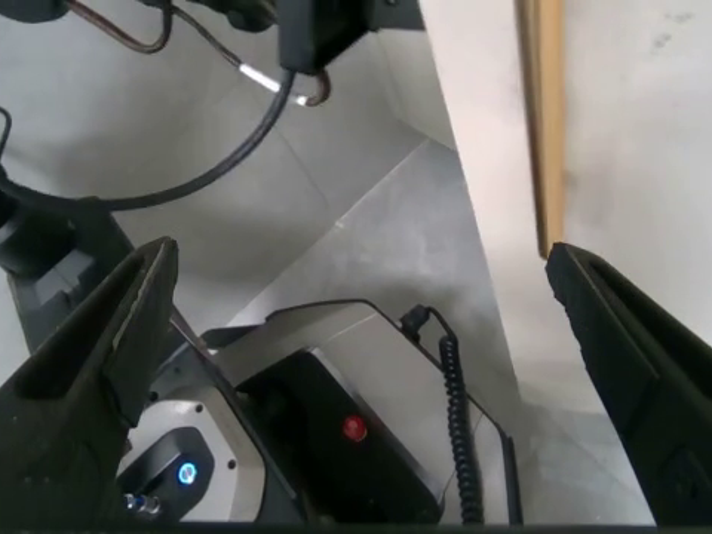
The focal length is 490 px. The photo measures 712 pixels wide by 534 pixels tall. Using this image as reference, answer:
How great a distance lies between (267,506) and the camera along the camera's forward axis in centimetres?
48.2

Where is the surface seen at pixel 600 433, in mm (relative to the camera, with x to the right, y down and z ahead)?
(327, 225, 667)

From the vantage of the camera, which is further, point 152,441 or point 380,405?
point 380,405

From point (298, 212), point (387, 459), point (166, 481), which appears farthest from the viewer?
point (298, 212)

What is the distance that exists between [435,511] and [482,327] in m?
0.29

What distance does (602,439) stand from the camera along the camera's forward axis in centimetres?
66.3

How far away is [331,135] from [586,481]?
2.148 ft

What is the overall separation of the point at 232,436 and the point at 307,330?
29.9 cm

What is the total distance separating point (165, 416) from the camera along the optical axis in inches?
19.42

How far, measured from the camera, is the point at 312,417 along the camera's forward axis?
0.73m

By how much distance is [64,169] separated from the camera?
65.0 cm

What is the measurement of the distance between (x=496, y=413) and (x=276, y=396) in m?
0.33

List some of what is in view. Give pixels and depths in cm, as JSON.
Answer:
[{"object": "grey floor", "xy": [349, 254], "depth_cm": 95.4}]

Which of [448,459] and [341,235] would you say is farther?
[341,235]

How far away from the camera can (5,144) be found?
23.33 inches

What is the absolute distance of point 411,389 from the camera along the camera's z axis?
729 millimetres

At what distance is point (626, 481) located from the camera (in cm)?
63.4

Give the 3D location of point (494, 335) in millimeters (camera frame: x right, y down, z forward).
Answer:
(218, 109, 780)
